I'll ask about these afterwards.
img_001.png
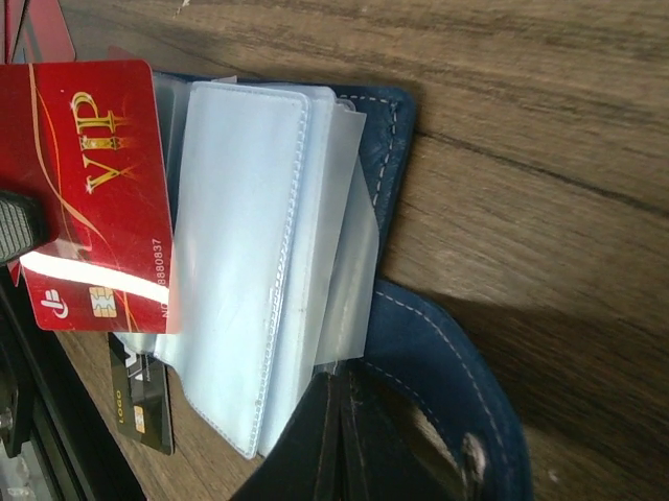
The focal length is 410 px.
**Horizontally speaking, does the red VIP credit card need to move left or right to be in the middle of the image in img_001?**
right

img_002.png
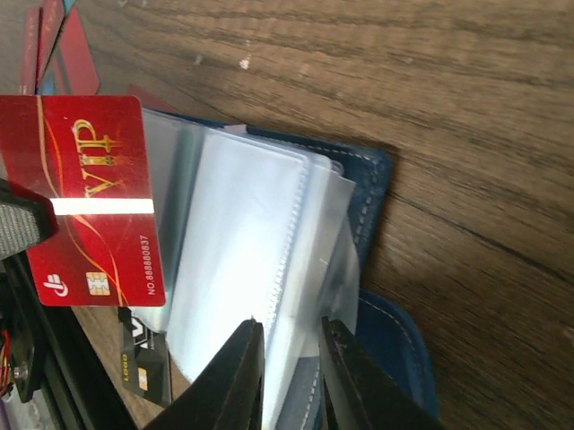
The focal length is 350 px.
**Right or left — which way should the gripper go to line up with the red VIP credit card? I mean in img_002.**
left

